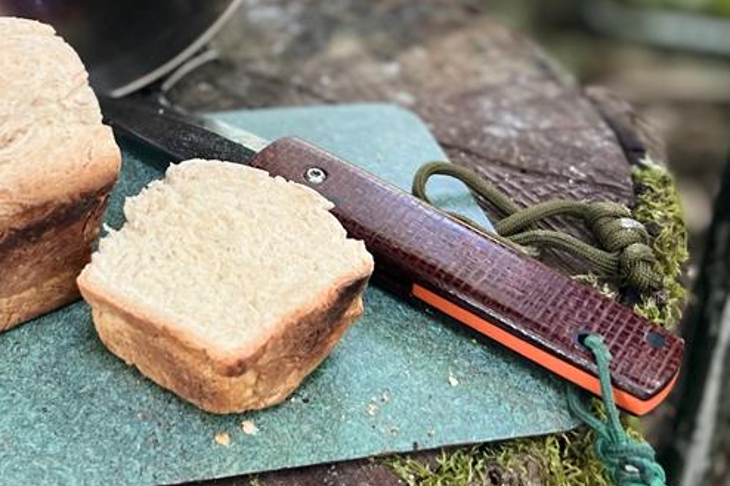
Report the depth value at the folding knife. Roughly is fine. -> 49 centimeters
